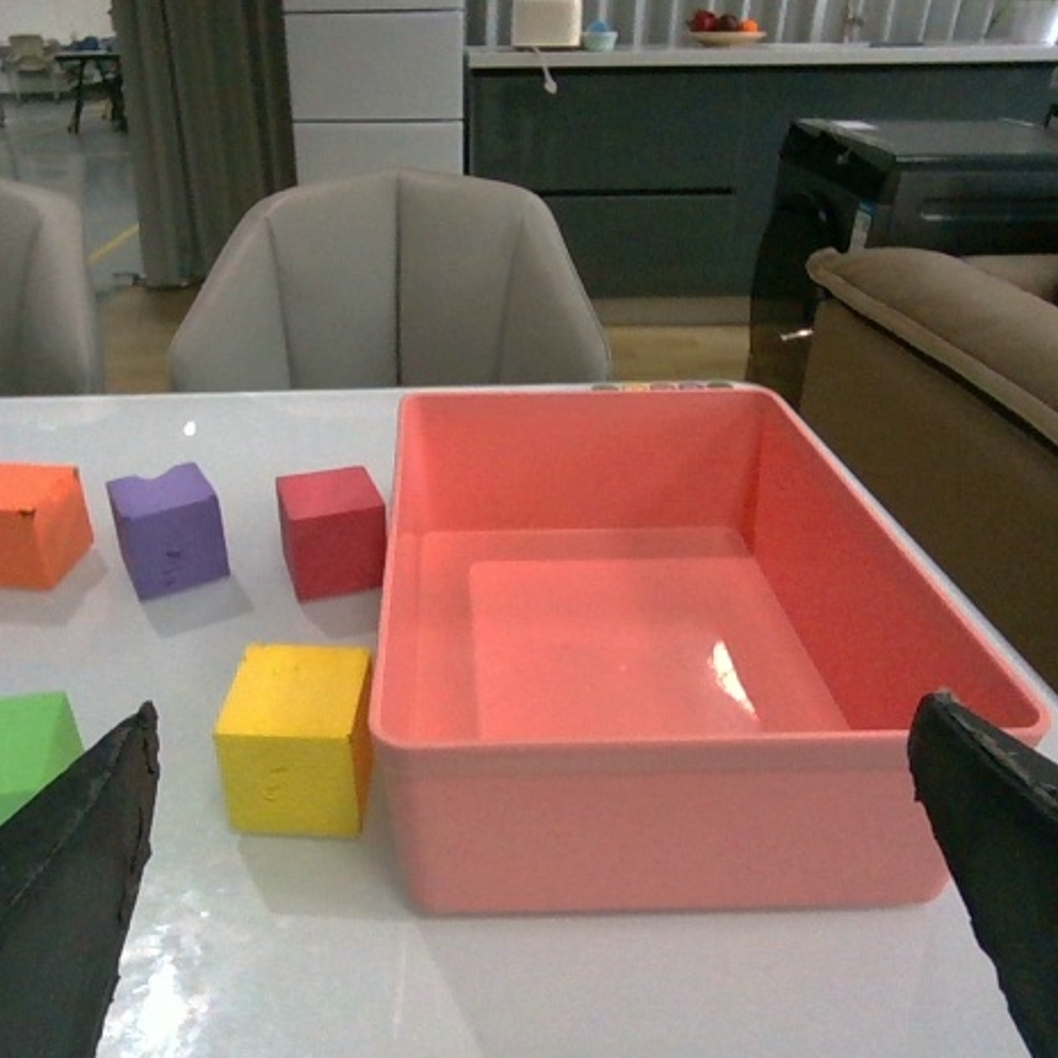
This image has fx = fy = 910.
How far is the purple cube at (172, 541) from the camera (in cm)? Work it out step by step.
True span ≈ 7.3 cm
Opposite edges: (157, 476), (184, 587)
Apparent span = √((184 − 157)² + (587 − 476)²) = 114 px
Distance = focal length × true span ÷ apparent span = 910 × 7.3 ÷ 114 = 58.3 cm
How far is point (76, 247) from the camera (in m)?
1.03
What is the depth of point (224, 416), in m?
0.84
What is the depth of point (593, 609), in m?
0.56
